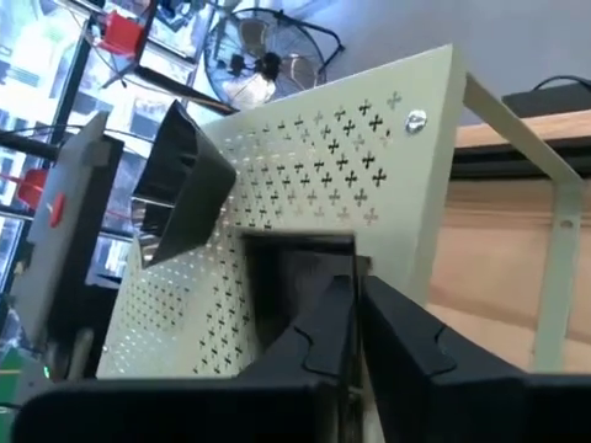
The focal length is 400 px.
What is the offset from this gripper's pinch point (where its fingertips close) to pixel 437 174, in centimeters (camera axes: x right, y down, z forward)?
(3.2, -3.6, 2.8)

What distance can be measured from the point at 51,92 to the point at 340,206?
3527mm

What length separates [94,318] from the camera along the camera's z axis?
2.663 feet

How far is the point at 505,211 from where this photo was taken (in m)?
0.258

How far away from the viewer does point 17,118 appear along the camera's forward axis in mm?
2981

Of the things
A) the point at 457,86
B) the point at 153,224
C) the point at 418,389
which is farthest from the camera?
the point at 153,224

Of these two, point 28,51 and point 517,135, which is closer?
point 517,135

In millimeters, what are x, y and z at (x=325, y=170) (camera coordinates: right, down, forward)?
(14, -23, 178)

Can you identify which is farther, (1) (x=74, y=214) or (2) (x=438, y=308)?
(1) (x=74, y=214)

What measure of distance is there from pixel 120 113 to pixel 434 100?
3264mm

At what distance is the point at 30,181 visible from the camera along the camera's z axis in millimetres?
2914

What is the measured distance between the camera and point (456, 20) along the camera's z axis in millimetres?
1457

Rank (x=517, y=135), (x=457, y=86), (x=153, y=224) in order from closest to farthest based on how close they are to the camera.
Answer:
(x=457, y=86), (x=517, y=135), (x=153, y=224)

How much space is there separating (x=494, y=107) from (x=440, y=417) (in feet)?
0.511

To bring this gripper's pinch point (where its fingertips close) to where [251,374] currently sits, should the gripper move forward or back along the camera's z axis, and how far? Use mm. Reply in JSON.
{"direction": "back", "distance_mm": 50}

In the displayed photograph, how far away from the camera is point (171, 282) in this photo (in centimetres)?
28.5

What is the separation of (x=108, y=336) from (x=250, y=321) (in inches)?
9.02

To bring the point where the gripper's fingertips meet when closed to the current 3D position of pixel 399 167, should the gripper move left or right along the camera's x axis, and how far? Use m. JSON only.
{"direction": "right", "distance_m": 0.020}

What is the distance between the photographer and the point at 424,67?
146mm

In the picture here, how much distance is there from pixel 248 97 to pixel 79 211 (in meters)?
1.282

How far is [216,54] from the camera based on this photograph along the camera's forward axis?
1.970 meters

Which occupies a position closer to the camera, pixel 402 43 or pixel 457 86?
pixel 457 86

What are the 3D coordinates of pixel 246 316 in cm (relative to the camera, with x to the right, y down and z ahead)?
(-2.4, 4.8, 20.1)

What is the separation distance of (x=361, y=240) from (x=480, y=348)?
8.8cm

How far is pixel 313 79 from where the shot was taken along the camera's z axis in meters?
1.899

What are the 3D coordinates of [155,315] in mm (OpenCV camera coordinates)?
(-100, 68, 293)

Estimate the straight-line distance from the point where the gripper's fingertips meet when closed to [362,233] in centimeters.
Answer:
4.6
